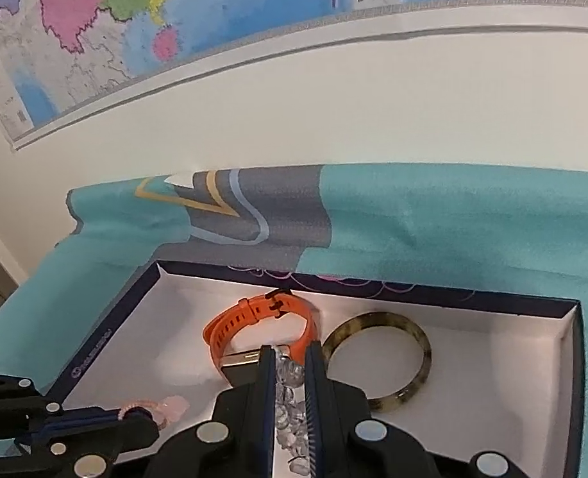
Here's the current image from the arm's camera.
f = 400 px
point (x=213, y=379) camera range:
229 mm
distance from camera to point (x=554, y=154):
212 mm
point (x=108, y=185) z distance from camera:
471 mm
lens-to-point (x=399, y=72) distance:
235 mm
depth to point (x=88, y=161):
486 mm
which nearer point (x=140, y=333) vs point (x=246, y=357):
Point (x=246, y=357)
